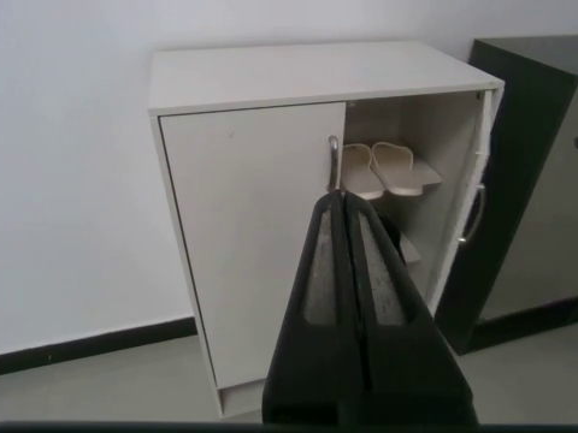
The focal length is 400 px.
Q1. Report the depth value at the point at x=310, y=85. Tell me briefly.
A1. Maybe 22.0 inches.

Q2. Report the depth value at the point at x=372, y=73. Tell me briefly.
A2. Maybe 24.0 inches.

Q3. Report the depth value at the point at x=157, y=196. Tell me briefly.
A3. Maybe 34.7 inches.

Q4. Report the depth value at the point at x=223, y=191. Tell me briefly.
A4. Maybe 22.4 inches.

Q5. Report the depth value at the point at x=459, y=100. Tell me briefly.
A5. Maybe 27.0 inches.

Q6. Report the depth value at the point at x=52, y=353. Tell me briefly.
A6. Maybe 41.8 inches.

